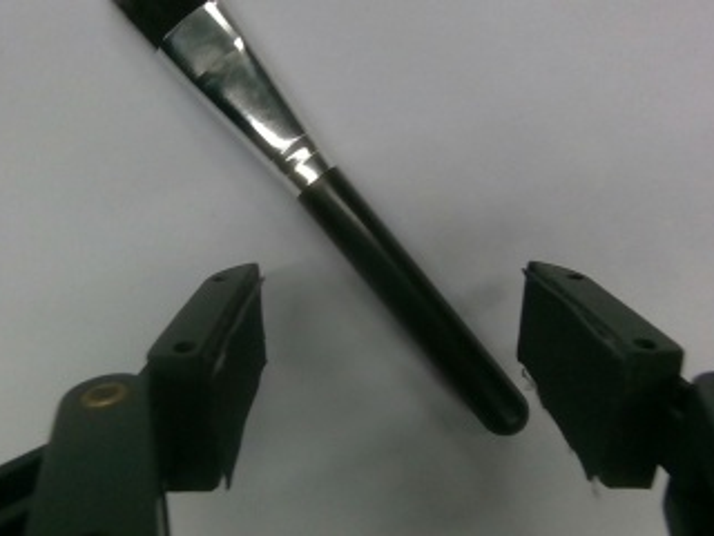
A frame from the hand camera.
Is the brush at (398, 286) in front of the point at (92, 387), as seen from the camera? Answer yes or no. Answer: no
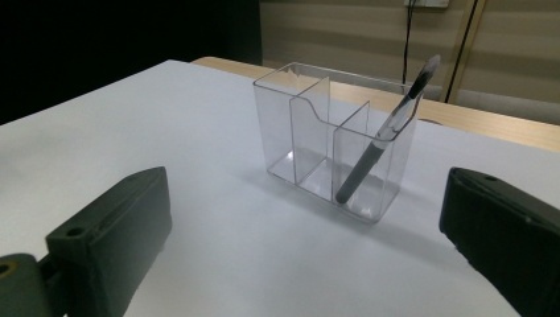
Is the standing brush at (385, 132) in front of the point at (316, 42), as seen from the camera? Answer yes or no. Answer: yes
